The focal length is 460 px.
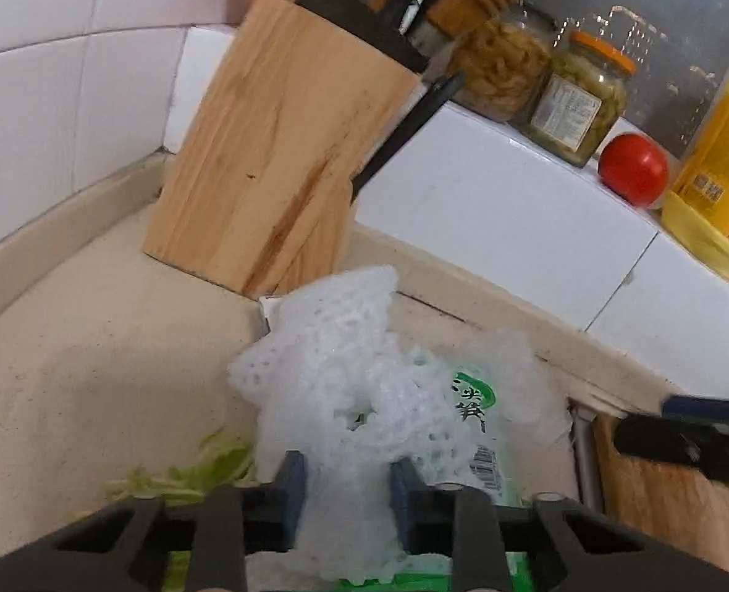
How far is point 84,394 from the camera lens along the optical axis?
0.223 m

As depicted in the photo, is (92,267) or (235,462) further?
(92,267)

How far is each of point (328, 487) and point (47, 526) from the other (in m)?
0.148

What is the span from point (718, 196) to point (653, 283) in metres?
0.108

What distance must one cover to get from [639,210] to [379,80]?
0.276 meters

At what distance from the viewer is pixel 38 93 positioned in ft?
0.707

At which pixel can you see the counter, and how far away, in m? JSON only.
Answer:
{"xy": [36, 373], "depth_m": 0.218}

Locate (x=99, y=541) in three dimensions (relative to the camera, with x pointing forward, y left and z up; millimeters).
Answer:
(66, 49, -44)

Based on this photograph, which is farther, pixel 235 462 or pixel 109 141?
pixel 109 141

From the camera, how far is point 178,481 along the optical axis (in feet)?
0.586

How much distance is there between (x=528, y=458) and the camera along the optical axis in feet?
1.018

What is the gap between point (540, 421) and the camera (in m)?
0.299

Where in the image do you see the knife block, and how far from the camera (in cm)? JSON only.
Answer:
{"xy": [270, 157], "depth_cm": 27.9}

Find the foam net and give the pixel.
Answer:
(345, 398)

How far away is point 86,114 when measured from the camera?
27.3cm

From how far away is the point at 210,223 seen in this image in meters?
0.310

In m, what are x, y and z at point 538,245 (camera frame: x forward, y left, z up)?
(0.387, -0.153, 0.047)

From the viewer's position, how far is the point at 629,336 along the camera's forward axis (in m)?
0.406

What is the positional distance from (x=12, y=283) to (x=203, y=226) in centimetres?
14.3

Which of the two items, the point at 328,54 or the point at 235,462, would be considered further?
the point at 328,54
